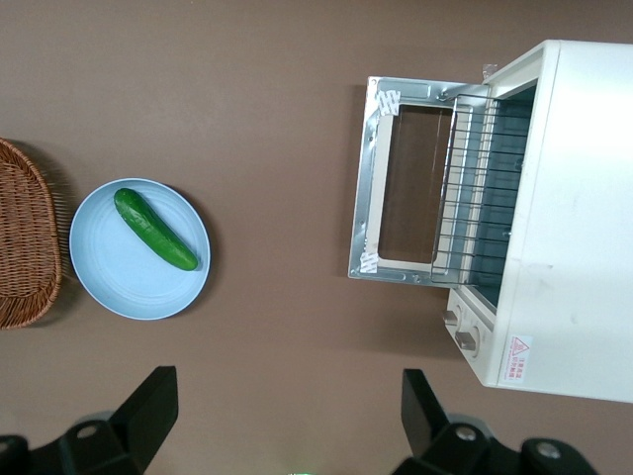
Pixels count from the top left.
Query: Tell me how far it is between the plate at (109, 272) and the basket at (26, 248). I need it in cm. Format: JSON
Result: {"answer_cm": 14.4}
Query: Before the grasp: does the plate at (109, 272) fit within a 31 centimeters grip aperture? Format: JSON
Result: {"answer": true}
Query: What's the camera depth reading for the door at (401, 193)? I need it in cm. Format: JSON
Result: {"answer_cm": 58.7}
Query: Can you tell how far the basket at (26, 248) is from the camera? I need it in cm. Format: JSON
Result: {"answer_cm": 61.8}
